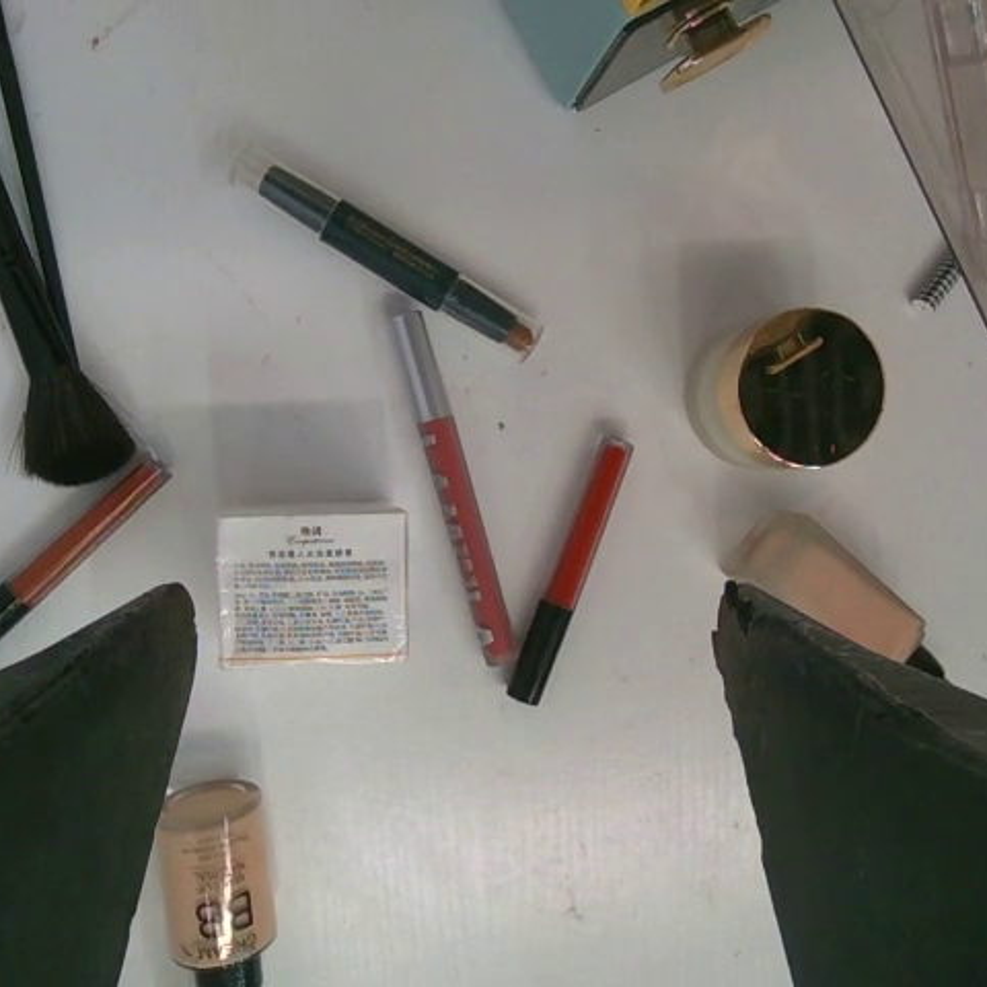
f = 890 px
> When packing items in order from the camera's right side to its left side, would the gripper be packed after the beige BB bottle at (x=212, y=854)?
no
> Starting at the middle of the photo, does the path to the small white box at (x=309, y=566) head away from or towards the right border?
away from
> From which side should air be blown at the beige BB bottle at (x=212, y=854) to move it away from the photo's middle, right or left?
right
